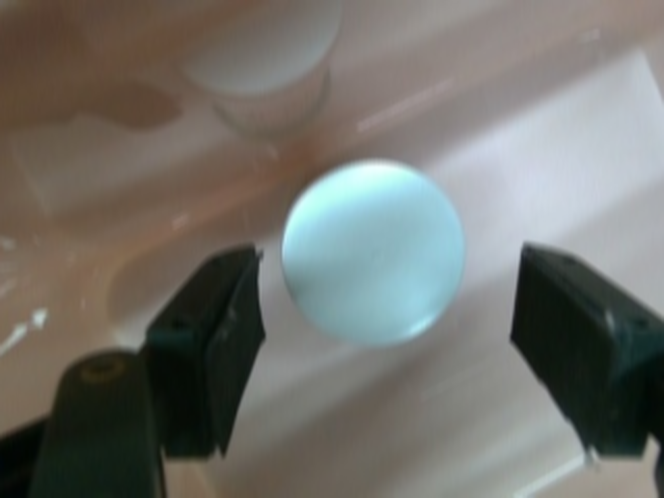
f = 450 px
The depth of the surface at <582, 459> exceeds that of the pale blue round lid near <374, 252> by 6.9 cm.
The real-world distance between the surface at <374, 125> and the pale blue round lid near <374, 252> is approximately 6.6 cm.
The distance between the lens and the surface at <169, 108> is 14.2 cm.
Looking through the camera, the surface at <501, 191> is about 15.5 cm away.
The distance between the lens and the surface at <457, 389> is 16.1 cm.
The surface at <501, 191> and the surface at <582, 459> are 10.7 cm apart.
